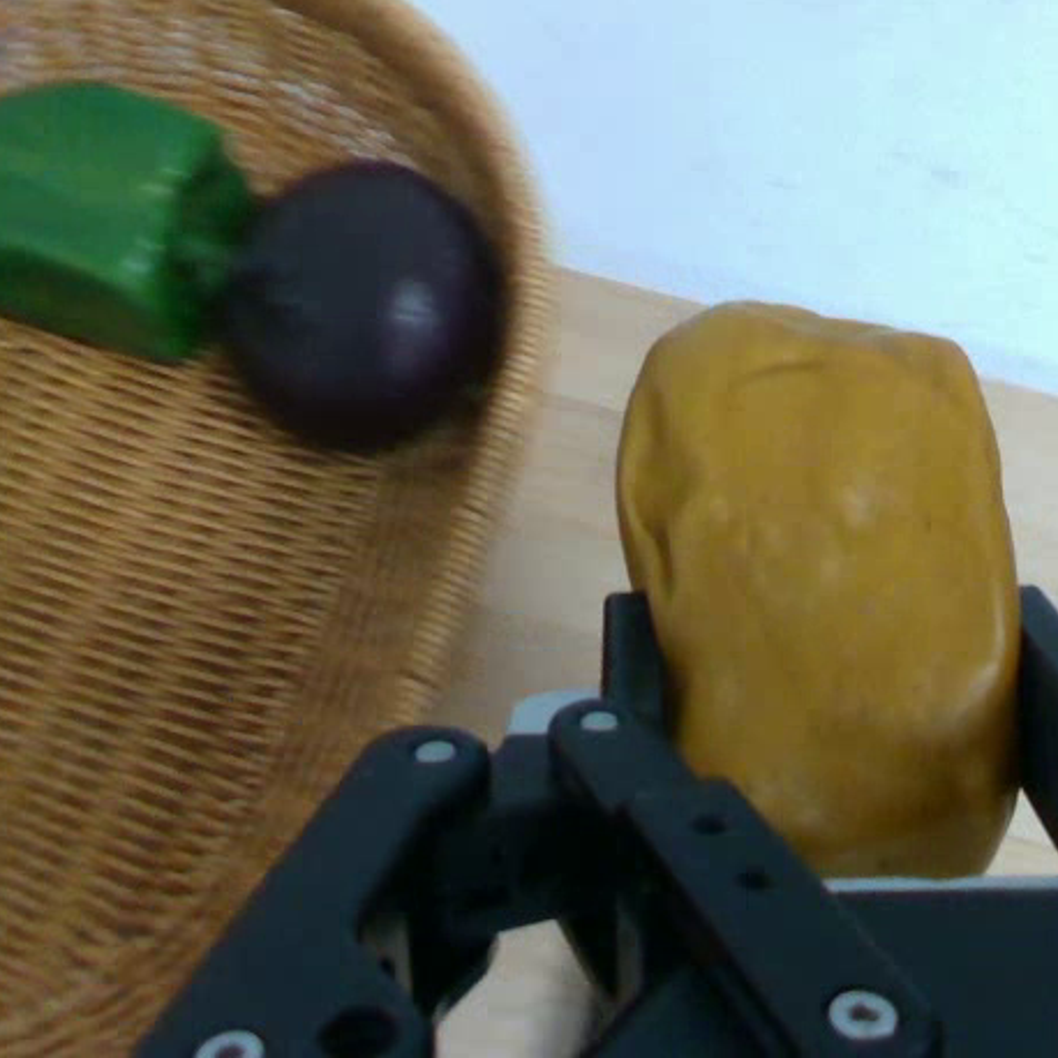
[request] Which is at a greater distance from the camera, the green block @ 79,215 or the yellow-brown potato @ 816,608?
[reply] Of the pair the green block @ 79,215 and the yellow-brown potato @ 816,608, the one farther out is the green block.
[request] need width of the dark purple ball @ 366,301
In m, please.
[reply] The dark purple ball @ 366,301 is approximately 0.079 metres in width.
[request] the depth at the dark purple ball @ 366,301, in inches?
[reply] Along the camera's viewing axis, the dark purple ball @ 366,301 is 14.6 inches out.
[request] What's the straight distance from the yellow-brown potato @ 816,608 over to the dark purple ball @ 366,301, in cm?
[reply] The yellow-brown potato @ 816,608 and the dark purple ball @ 366,301 are 23.0 centimetres apart.
